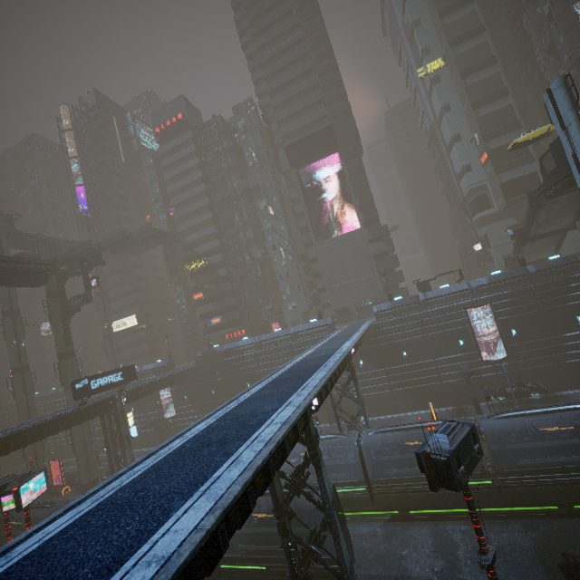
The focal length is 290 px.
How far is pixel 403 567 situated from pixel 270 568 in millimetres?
8100

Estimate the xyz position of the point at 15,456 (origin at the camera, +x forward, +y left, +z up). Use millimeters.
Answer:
(63469, 59998, -36395)

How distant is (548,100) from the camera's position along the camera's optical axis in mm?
22766

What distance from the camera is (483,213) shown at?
5116cm

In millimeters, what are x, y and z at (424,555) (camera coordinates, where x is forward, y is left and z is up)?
(18094, -8397, -16539)

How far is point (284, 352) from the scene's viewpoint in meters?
42.7

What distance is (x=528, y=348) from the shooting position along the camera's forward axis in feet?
107

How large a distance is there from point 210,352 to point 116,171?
56.2 m

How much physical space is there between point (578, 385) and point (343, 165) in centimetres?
4363

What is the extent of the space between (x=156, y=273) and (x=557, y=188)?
7700 centimetres

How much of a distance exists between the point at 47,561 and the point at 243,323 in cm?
5204

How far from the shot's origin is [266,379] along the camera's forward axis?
1755cm

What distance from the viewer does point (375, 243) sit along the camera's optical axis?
5203 centimetres

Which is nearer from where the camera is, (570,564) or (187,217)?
(570,564)

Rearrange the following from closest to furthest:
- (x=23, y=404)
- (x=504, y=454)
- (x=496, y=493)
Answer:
(x=496, y=493) < (x=504, y=454) < (x=23, y=404)

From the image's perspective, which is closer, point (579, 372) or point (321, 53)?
point (579, 372)

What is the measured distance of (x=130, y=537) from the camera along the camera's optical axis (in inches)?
205

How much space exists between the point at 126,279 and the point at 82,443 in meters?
40.2

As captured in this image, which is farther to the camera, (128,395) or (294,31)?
(294,31)

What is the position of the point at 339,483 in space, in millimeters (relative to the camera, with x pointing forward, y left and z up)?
(22406, -3816, -14949)

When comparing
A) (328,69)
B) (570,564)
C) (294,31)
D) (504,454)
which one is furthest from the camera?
(328,69)

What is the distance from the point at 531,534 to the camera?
57.7 feet

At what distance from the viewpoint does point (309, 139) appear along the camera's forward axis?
5056 centimetres
